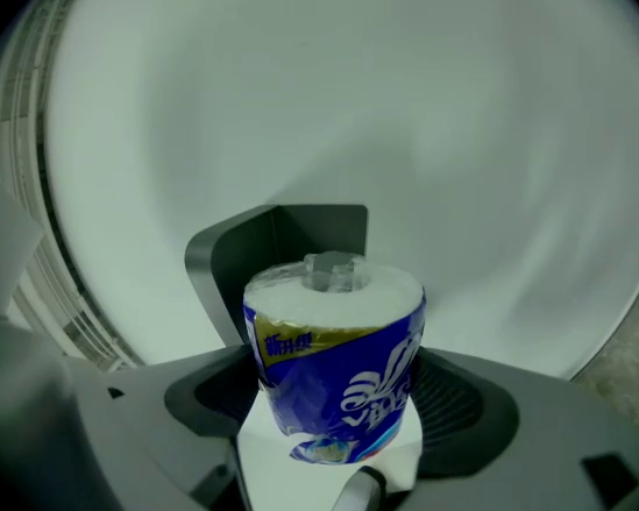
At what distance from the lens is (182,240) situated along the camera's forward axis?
202 mm

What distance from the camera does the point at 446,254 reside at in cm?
13.8

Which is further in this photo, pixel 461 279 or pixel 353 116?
pixel 461 279

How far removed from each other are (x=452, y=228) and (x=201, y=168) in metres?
0.244

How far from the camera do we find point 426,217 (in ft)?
0.424

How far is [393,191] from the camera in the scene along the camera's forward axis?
5.01 inches

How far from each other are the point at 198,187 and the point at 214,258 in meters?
0.135

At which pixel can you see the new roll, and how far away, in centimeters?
(332, 357), 5.5 centimeters

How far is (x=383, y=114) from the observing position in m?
0.104

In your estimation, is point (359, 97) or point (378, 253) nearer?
point (359, 97)

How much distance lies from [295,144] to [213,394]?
15.8 centimetres

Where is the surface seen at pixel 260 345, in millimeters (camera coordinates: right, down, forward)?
(-22, 33, 60)

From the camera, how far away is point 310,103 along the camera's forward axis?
0.110 meters

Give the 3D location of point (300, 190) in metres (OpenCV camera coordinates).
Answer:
(-0.016, -0.055, 0.144)

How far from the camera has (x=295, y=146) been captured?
0.128 meters

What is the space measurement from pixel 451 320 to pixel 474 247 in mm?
96

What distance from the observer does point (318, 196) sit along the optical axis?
143mm
